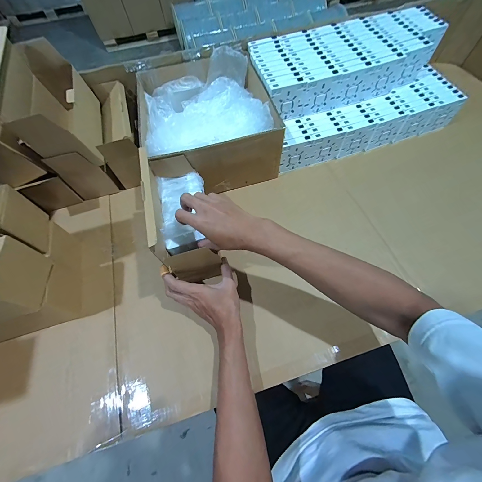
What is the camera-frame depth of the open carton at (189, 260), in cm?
45.0
